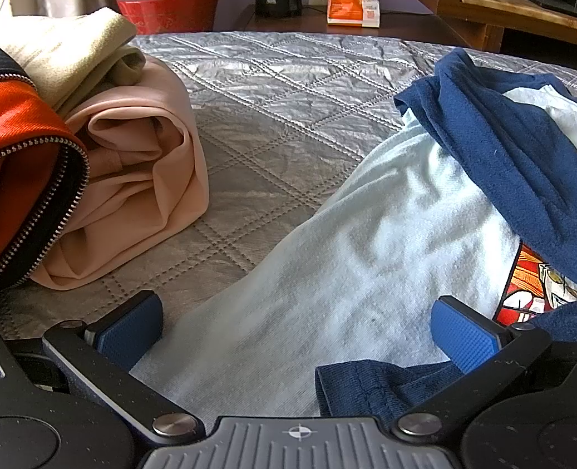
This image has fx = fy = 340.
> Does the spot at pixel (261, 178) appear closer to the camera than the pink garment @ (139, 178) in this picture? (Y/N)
N.
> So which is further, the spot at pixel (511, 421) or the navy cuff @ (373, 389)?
navy cuff @ (373, 389)
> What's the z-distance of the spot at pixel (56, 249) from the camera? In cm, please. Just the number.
13.3
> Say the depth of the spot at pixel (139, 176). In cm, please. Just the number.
15.5
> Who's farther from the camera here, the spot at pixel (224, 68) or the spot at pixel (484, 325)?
spot at pixel (224, 68)
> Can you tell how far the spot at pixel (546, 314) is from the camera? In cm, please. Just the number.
12.1
